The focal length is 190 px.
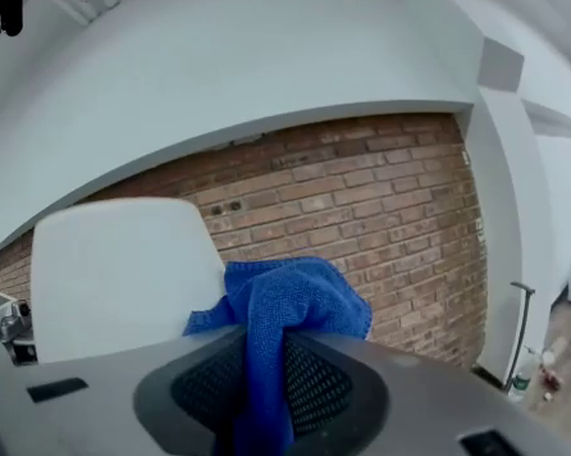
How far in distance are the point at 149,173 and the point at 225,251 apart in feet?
1.51

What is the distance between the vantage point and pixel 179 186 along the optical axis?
0.67m

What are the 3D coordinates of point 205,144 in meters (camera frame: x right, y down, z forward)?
(-0.269, -0.291, 0.599)

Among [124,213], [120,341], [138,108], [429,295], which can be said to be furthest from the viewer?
[429,295]

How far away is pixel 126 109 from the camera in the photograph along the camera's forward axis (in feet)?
1.75

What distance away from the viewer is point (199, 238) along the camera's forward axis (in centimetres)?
13.6

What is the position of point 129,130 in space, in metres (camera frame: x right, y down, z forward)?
(-0.556, -0.367, 0.533)

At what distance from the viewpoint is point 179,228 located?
0.393 feet

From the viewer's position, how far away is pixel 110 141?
1.736ft

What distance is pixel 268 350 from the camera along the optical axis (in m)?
0.09

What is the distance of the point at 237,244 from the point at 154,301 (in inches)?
23.50

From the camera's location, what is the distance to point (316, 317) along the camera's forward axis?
9.9 centimetres

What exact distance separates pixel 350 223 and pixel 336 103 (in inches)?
16.03

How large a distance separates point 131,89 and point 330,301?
0.97 meters

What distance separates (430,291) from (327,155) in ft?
2.28

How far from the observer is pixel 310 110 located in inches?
22.23

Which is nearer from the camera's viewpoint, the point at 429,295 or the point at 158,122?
the point at 158,122

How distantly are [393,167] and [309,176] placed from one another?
1.115ft

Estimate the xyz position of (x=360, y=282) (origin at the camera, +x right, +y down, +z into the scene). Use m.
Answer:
(0.280, 0.199, 0.686)

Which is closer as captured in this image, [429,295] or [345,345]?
[345,345]

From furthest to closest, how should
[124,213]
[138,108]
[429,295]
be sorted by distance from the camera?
[429,295] > [138,108] > [124,213]

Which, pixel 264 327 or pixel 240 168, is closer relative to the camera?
pixel 264 327

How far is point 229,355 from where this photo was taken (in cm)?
8.0
